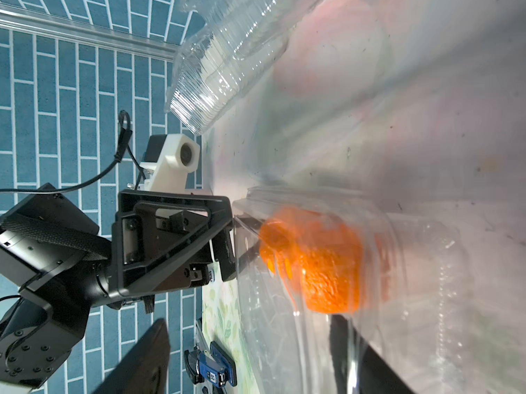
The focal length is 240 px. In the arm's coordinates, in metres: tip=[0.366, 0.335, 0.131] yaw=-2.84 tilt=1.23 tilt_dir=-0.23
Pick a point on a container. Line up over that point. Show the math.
Container: pixel (403, 309)
Going straight down, the gripper lands at: (424, 287)
Error right in the image ≈ -0.012 m
Error up in the image ≈ -0.016 m
Image right, in the arm's axes = (cos(yaw), sin(yaw)) = (cos(-2.84), sin(-2.84)) = (-0.955, -0.297)
Image up, in the arm's axes = (-sin(yaw), cos(yaw)) = (0.297, -0.955)
Move = error right × image right + error up × image up = -0.012 × (-0.955, -0.297) + (-0.016) × (0.297, -0.955) = (0.007, 0.019) m
New position = tip + move = (0.366, 0.335) + (0.007, 0.019) = (0.373, 0.354) m
Length of the move = √(0.007² + 0.019²) = 0.02025 m
Already lined up (within 0.02 m)? 0.02025 ≥ 0.02, so no
